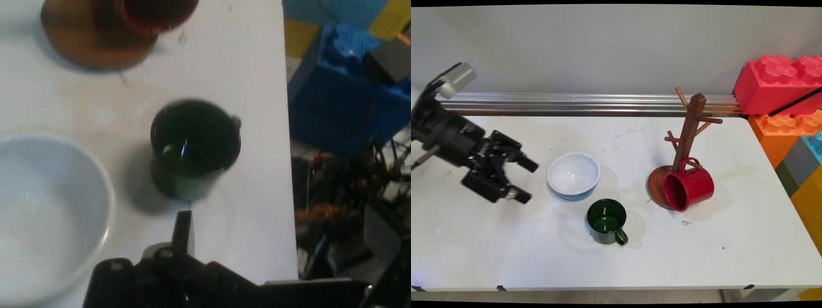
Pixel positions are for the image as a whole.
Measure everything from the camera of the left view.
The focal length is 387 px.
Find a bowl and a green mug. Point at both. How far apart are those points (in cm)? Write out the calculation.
Bowl: pixel (45, 212), depth ≈ 36.7 cm
Green mug: pixel (193, 148), depth ≈ 42.1 cm
Gap across the image ≈ 14.9 cm
Depth gap = 42.1 − 36.7 = 5.4 cm
Straight-line distance = √(gap across the image² + depth gap²) = √(14.9² + 5.4²) = 15.8 cm
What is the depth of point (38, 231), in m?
0.359
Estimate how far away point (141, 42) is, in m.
0.505
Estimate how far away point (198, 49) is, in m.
0.533
